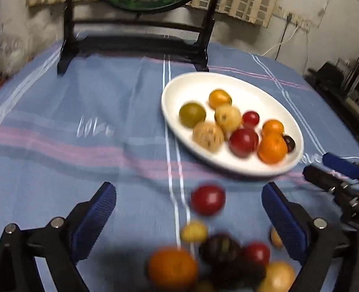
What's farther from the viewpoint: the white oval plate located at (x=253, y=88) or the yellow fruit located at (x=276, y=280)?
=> the white oval plate
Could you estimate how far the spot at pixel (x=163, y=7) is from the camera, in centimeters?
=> about 34.5 centimeters
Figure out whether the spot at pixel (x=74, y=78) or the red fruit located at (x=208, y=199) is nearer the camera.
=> the red fruit located at (x=208, y=199)
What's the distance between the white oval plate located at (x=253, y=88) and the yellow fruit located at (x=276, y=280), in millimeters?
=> about 364 millimeters
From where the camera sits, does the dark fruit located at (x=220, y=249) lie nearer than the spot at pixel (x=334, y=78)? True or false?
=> true
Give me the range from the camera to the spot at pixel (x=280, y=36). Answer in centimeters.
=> about 96.4 centimeters
